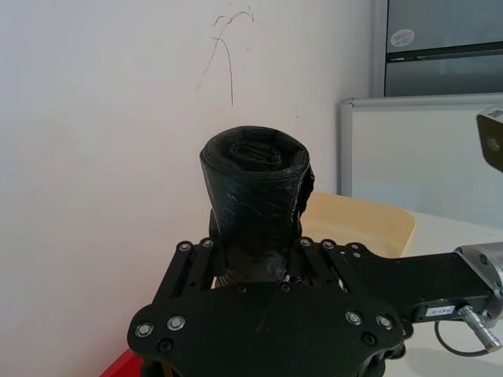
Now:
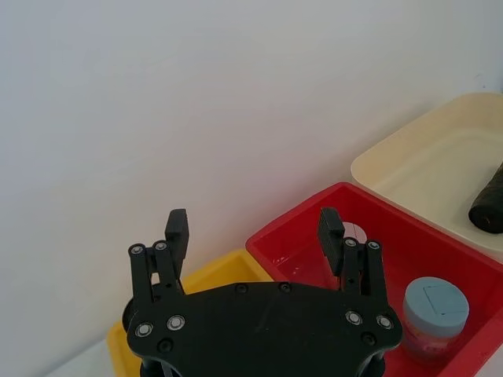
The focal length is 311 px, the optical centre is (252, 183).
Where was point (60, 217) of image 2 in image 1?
out of view
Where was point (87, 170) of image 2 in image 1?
out of view
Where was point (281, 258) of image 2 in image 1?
out of view
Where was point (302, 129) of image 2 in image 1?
[159, 245]
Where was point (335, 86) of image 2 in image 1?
[188, 202]
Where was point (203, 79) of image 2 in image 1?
[39, 214]
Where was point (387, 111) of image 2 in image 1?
hidden
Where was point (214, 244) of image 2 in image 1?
out of view
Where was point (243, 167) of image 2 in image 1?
[93, 294]
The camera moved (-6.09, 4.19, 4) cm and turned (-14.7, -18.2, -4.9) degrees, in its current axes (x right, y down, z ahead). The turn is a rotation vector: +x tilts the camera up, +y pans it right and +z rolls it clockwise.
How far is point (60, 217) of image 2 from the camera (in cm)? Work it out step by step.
In image 1: out of view, so can't triangulate
Depth by eye: about 31.6 cm
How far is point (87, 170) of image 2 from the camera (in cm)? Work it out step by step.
In image 1: out of view, so can't triangulate
Depth by eye: about 31.6 cm
